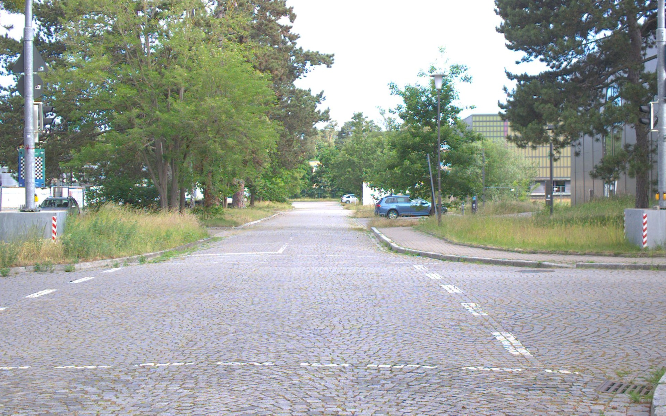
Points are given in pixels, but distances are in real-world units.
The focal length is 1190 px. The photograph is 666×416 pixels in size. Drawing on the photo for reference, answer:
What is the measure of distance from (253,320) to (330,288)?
4603 mm

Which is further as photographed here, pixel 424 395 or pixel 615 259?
pixel 615 259

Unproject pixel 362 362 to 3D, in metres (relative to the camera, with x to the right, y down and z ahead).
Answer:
(0.28, 1.40, 10.54)

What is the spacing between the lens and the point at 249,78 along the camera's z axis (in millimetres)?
53966

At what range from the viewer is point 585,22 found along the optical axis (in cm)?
3974

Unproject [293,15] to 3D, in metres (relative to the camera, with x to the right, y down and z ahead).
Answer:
(-2.25, -11.30, 71.67)

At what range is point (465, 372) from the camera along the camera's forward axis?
10.1 metres

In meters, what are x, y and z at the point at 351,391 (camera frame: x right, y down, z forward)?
(0.16, 1.43, 9.13)

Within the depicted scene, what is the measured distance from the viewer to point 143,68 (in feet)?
191

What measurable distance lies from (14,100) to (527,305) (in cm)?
5030

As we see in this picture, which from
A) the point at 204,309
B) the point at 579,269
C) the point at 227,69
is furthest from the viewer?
the point at 227,69

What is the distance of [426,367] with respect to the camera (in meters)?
10.3

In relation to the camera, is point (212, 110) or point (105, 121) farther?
point (105, 121)

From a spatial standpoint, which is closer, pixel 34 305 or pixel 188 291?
pixel 34 305

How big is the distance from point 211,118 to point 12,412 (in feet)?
149

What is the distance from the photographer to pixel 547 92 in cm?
4120

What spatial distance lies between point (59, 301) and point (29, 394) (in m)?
7.74

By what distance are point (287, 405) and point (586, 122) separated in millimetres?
31323

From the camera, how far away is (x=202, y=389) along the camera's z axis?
9244 mm

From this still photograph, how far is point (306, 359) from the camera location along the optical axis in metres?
10.7

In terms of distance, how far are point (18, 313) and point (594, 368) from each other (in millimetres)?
7654

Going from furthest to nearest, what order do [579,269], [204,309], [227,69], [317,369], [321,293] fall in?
1. [227,69]
2. [579,269]
3. [321,293]
4. [204,309]
5. [317,369]

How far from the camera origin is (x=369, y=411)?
831 cm
